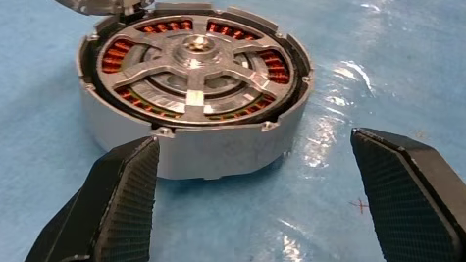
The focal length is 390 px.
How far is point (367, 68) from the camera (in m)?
0.229
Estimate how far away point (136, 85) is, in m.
0.147
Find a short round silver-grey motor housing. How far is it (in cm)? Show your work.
Pixel: (197, 76)
Edges: (81, 91), (310, 91)
Span in the image = 310 − 81 = 229 px
Physical span ≈ 8.4 cm
Distance from the camera = focal length × physical span / span in the image = 390 × 8.4 / 229 = 14.3 cm
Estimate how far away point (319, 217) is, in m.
0.147
